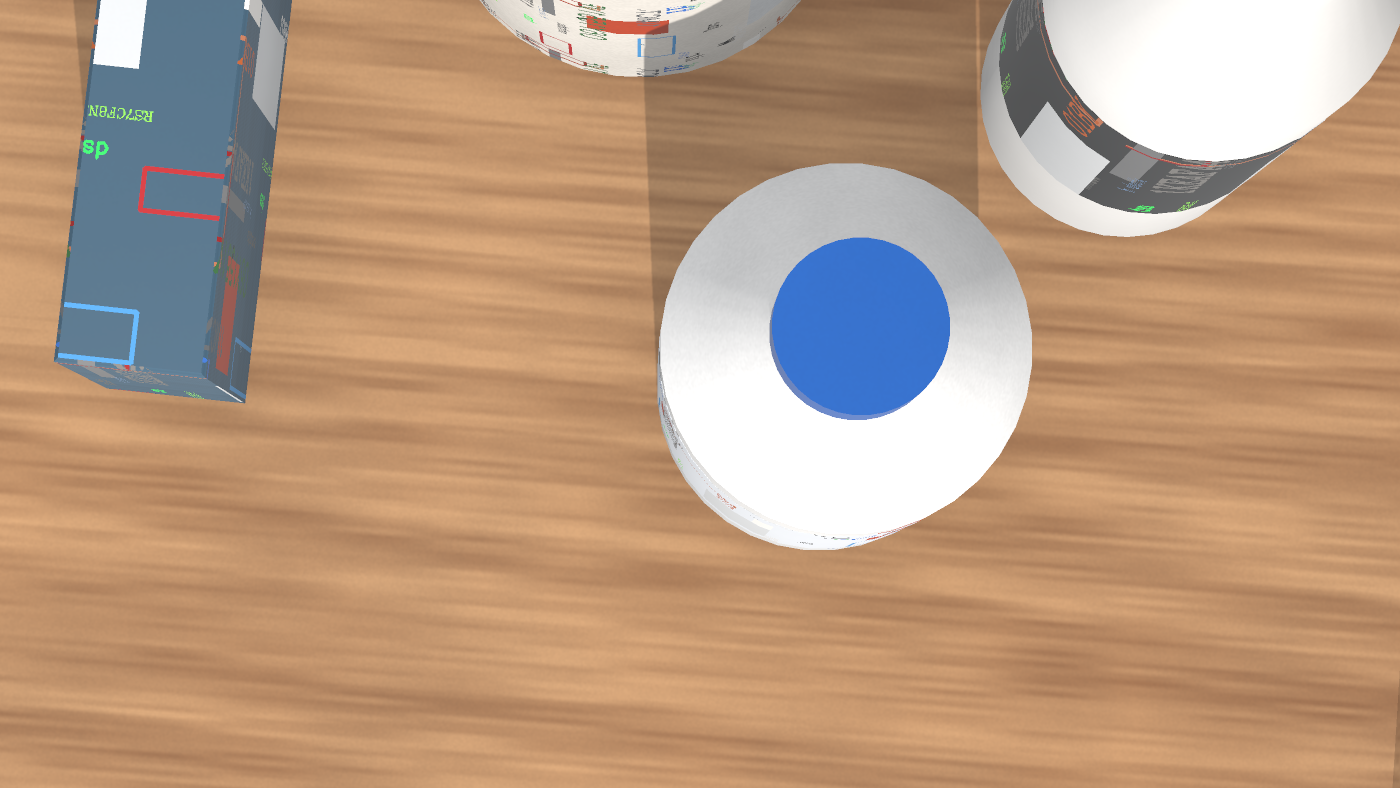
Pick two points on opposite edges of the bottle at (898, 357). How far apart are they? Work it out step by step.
Physical size ≈ 6.7 cm
Endpoints: (658, 357), (1031, 357)
Size in the image = 1031 - 658 = 373 px
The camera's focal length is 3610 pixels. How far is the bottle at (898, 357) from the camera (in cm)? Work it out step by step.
Distance from the camera = focal length × physical size / size in the image = 3610 × 6.7 / 373 = 64.8 cm
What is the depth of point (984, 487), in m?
0.746
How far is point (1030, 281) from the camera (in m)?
0.749
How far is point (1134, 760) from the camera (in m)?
0.742
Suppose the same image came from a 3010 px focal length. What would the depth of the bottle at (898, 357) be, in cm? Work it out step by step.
Distance from the camera = focal length × physical size / size in the image = 3010 × 6.7 / 373 = 54.1 cm
